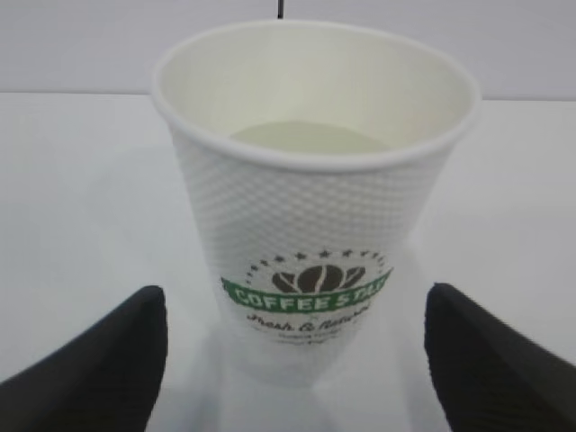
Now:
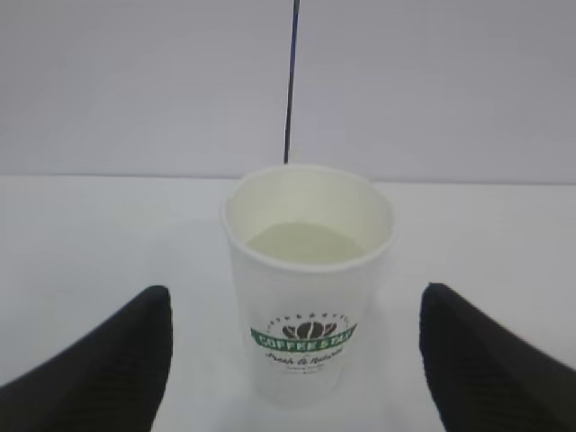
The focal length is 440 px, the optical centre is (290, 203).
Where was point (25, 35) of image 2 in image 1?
out of view
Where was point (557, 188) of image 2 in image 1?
out of view
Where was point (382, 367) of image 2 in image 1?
hidden
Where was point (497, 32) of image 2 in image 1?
out of view
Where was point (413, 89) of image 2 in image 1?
out of view
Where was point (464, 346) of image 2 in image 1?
on the gripper
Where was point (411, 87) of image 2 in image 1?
out of view
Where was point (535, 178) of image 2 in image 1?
out of view
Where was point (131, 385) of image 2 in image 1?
on the gripper
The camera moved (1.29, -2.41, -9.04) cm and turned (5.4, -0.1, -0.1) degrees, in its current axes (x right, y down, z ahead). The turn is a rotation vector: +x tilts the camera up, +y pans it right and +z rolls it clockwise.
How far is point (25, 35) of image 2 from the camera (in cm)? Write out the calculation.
Match in image 1: out of view, so can't triangulate
Estimated depth ≈ 42.3 cm
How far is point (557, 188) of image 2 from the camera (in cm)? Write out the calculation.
Match in image 1: out of view, so can't triangulate
Estimated depth ≈ 60.3 cm
